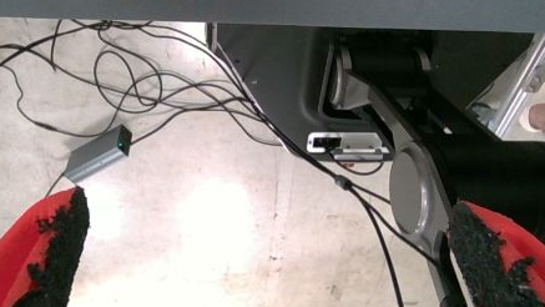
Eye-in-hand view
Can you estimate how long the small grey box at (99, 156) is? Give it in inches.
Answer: Probably 9.1in.
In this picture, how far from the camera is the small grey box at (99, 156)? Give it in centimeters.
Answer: Looks like 138.9cm.
